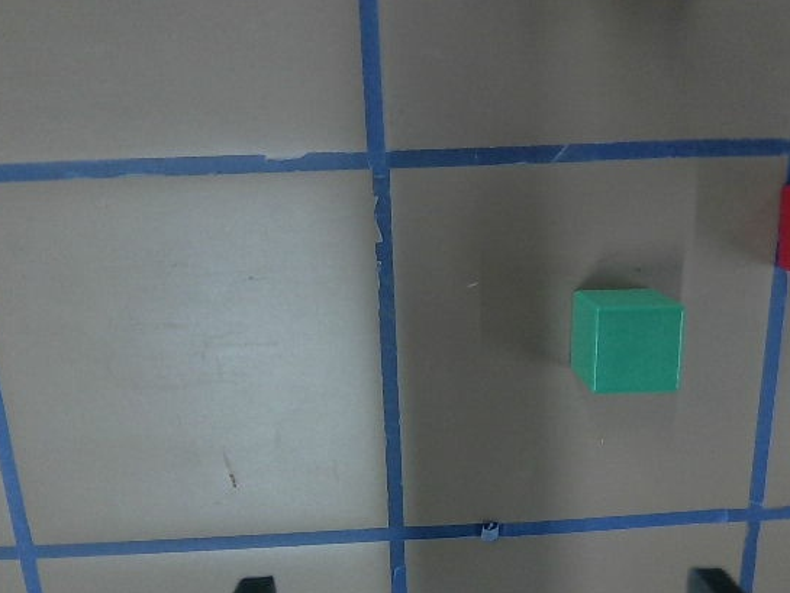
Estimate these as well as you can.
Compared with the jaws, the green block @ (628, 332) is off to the right.
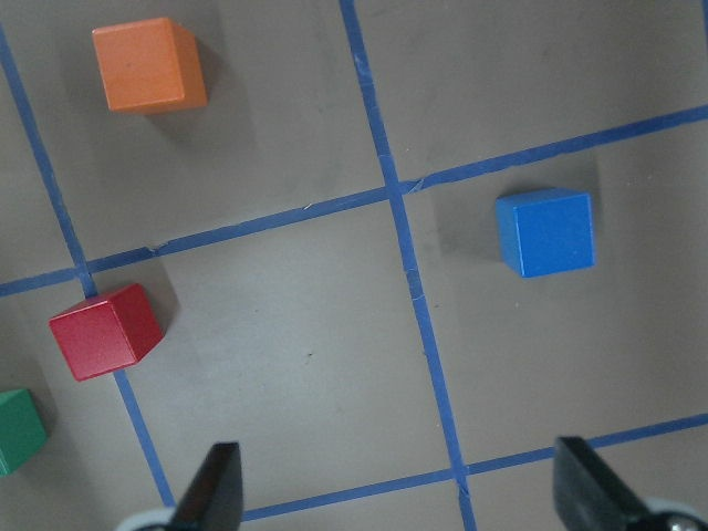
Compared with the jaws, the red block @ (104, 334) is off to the left.
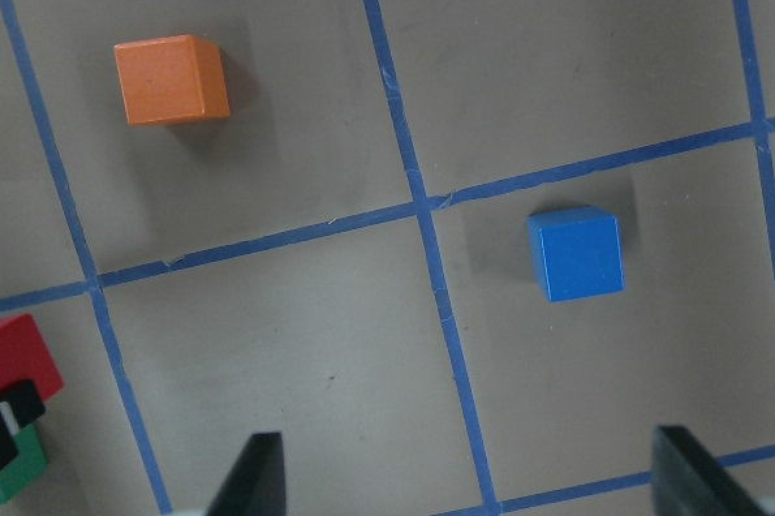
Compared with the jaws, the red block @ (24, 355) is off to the left.
